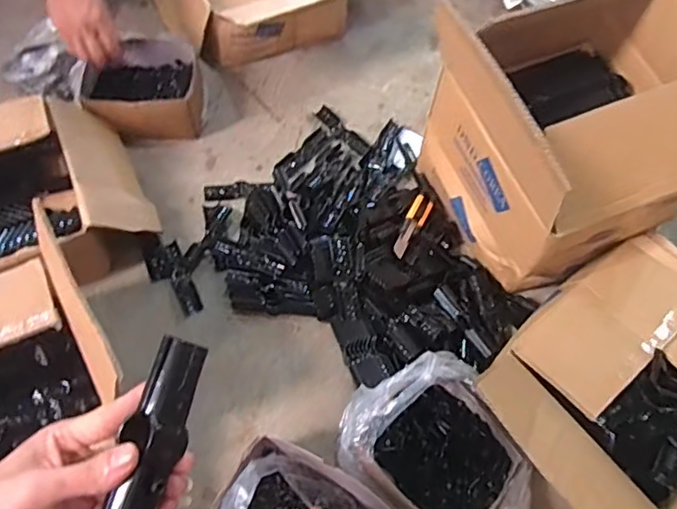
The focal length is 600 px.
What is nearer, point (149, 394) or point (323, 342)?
point (149, 394)

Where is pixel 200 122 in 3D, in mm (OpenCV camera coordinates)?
(-252, -237, 1101)

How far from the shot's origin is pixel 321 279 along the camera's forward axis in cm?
93.5

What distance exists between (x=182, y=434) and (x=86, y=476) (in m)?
0.060

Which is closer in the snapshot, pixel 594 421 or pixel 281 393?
pixel 594 421

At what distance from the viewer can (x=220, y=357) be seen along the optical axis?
35.29 inches

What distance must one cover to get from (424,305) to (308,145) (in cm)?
38.3

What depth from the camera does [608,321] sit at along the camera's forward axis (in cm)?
84.1

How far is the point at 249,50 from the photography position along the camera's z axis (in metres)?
1.152

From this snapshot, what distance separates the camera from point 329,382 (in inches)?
35.21

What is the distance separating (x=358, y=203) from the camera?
100.0cm

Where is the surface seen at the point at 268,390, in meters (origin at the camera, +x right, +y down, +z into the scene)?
(-0.107, 0.208, 0.887)

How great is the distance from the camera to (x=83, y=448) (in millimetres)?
376

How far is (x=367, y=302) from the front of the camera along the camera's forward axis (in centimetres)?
91.9

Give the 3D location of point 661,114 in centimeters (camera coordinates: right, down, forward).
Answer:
(39.9, -17.0, 76.2)

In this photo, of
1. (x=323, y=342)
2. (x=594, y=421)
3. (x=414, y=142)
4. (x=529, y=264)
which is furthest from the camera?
(x=414, y=142)

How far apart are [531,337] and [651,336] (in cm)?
16.7

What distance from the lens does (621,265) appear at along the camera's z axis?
0.890 metres

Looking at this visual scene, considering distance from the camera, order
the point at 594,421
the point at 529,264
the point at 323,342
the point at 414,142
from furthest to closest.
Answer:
the point at 414,142 > the point at 323,342 > the point at 529,264 > the point at 594,421

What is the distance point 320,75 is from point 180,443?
95.2 cm

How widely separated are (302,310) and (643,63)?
0.605 metres

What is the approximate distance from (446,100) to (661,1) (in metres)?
0.295

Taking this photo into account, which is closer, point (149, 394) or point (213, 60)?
point (149, 394)
